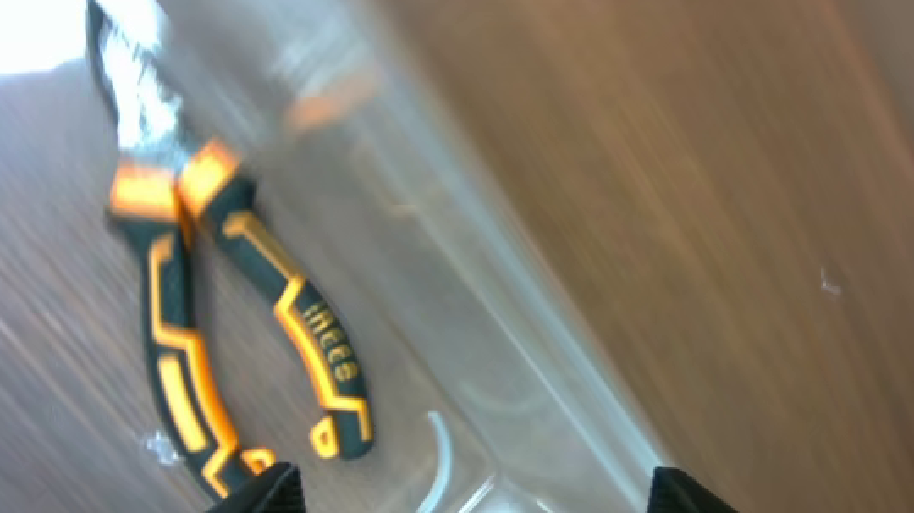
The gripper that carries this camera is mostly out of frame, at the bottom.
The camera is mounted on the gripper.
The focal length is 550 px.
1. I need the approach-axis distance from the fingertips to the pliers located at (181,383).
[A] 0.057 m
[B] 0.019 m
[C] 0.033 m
[A]
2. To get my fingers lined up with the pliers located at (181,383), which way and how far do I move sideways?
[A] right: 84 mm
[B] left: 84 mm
[B]
